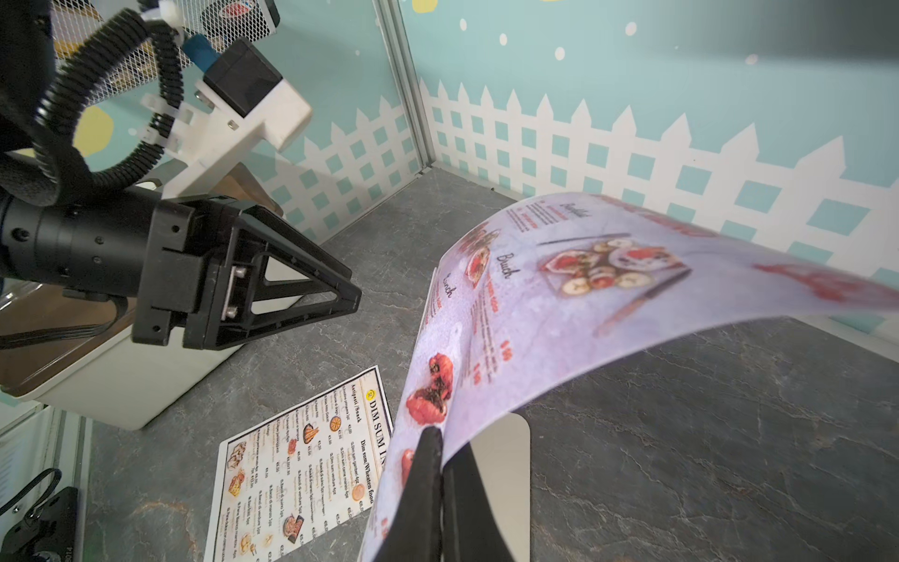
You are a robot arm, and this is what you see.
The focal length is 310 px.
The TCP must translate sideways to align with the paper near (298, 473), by 161 mm to the left.
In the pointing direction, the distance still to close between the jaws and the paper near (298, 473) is 154 mm.
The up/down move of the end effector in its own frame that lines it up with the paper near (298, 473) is 251 mm down.
